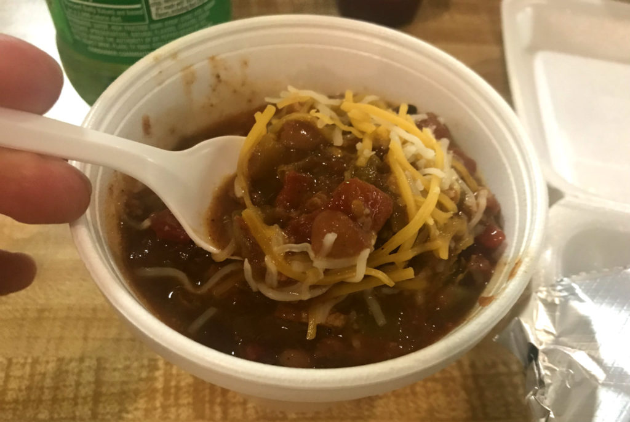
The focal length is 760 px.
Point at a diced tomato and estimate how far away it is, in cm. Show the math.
Pixel: (364, 204)
Edge pixels: (333, 191), (390, 214)
Size in the image = √((390 − 333)² + (214 − 191)²) = 61 px
Physical size ≈ 1.3 cm
Distance from the camera = focal length × physical size ÷ size in the image = 760 × 1.3 ÷ 61 = 16.2 cm
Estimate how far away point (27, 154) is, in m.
0.145
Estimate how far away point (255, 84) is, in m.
0.208
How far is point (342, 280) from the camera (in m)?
0.166
